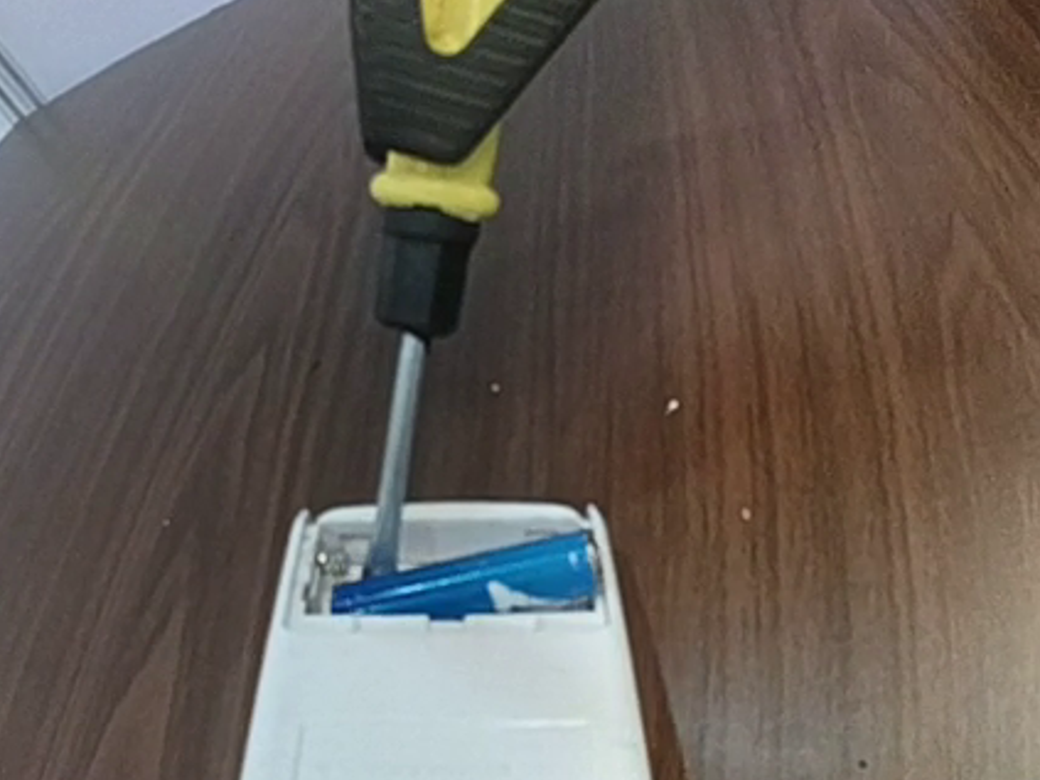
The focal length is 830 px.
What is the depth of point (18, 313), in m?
0.35
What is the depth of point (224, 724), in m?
0.17
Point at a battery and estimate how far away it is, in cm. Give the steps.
Position in the image: (549, 572)
Opposite edges: (333, 611), (597, 566)
Size in pixels = sqrt((597 - 333)^2 + (611 - 566)^2) = 268 px
Real size ≈ 4.3 cm
Depth = focal length * real size / size in pixels = 830 * 4.3 / 268 = 13.3 cm
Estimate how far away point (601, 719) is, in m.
0.10
